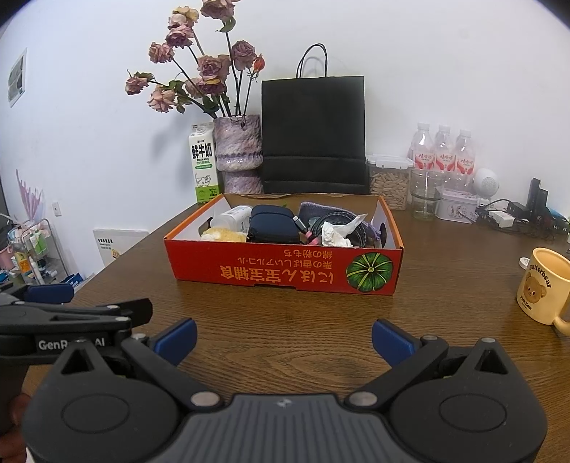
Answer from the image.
Of the red cardboard box seen at 285,266 and the point at 356,181, which is a longer way from the camera? Answer in a sentence.
Of the red cardboard box seen at 285,266 and the point at 356,181, the more distant from the viewpoint is the point at 356,181.
Find the distance between the dark blue pouch seen at 272,224 and the camera. No need to be exact. Answer in a sentence.
Seen from the camera, the dark blue pouch seen at 272,224 lies at a depth of 38 centimetres.
Which of the two, the point at 317,332 or the point at 218,164, is further from the camera? Answer in a sentence.
Checking the point at 317,332 against the point at 218,164, the farther from the camera turns out to be the point at 218,164.
What distance separates the point at 208,254 from the camera? No need to be exact. Answer in a sentence.
The range from the camera to the point at 208,254 is 36 centimetres.
Guess how far the point at 269,368 is from the lens. No need to be exact. Answer in a sentence.
In camera coordinates, the point at 269,368 has a depth of 24 centimetres.
How much distance separates the camera from the point at 345,220? No need to be exact. Answer in a sentence.
The point at 345,220 appears at a camera distance of 43 centimetres.
In this picture, how far from the camera is the point at 312,299? No need to be exact. Answer in a sentence.
Along the camera's viewing axis, the point at 312,299 is 34 centimetres out.
